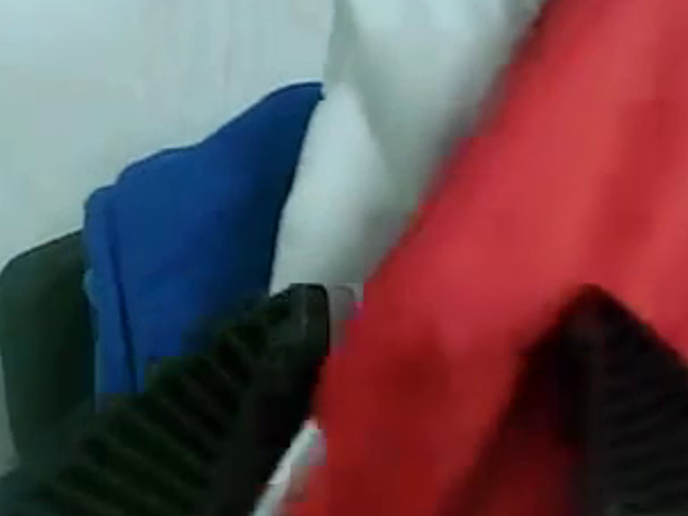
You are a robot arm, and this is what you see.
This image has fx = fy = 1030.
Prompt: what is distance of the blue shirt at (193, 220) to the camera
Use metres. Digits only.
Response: 0.154

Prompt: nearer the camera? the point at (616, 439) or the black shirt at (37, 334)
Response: point at (616, 439)

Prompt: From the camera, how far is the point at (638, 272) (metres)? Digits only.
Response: 0.133

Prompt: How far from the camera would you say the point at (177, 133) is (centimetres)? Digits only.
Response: 20.1

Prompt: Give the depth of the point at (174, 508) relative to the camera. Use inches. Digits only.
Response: 3.8

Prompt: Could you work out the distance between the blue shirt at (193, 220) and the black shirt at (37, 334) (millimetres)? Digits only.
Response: 42

